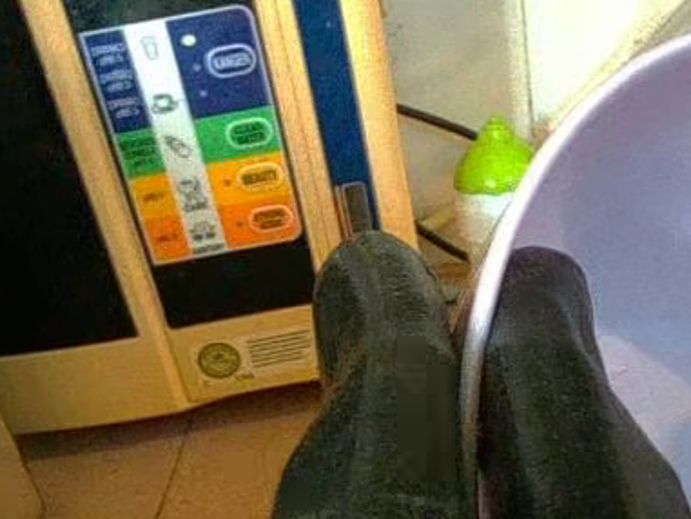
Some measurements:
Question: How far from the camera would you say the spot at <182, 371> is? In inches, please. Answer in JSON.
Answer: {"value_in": 13.6}

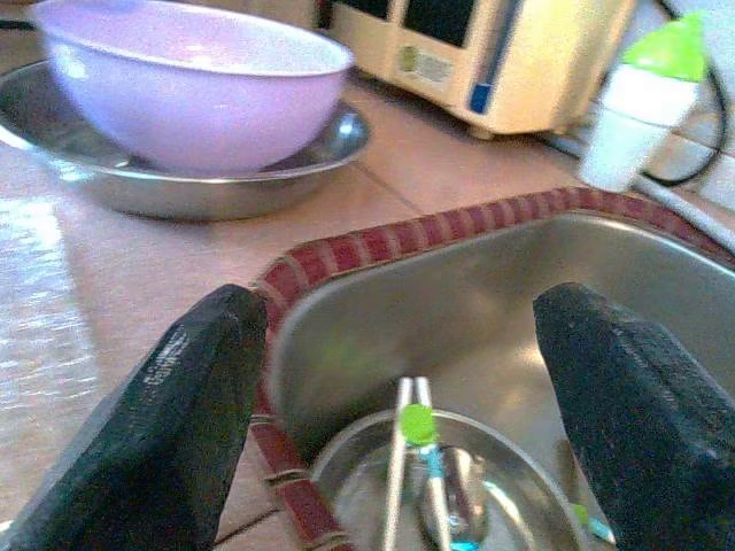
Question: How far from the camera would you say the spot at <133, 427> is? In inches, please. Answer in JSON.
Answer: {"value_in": 2.3}

